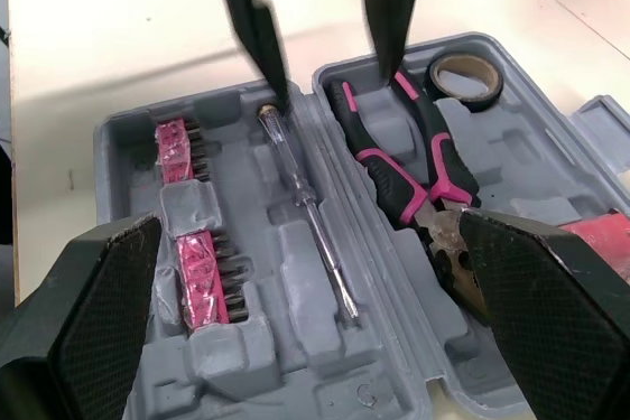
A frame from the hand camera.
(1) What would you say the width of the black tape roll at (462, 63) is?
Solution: 4.4 cm.
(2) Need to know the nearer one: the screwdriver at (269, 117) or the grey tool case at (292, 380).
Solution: The grey tool case.
